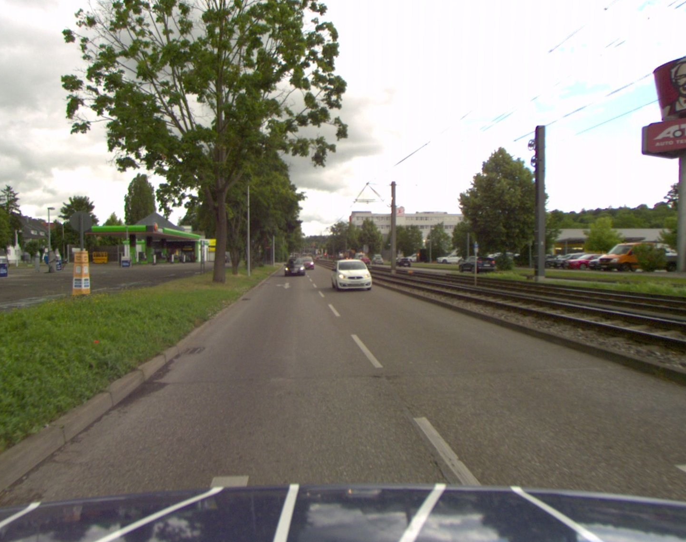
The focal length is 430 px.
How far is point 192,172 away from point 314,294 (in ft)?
25.8

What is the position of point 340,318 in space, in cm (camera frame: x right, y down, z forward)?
(-17, 138, 1255)

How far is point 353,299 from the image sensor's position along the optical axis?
17871 mm

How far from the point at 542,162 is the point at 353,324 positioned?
15.3 metres

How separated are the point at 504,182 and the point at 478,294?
26107mm

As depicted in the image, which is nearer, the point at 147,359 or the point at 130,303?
the point at 147,359

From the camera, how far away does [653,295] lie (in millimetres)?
15287

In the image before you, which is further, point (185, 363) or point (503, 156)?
point (503, 156)

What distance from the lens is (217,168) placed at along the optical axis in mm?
19088

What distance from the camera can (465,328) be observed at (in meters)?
10.5

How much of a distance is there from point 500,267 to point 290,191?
19.4 meters

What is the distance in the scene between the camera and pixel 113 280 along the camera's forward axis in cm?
2488

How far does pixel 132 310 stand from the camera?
9.54 meters

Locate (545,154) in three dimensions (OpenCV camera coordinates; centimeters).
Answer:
(941, -556, 2178)

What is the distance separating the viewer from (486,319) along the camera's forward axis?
36.9 ft

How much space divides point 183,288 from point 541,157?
1796cm

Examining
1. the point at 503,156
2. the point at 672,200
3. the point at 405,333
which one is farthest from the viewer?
the point at 503,156

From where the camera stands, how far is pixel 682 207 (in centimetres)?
3298

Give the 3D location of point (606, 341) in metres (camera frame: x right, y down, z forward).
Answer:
(4.57, 1.25, 8.23)

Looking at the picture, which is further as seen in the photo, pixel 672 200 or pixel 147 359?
pixel 672 200

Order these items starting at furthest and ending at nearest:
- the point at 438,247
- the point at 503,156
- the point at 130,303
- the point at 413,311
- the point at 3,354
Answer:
1. the point at 438,247
2. the point at 503,156
3. the point at 413,311
4. the point at 130,303
5. the point at 3,354

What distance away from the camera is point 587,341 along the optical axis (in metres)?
8.56

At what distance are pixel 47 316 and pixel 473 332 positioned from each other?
8760 millimetres
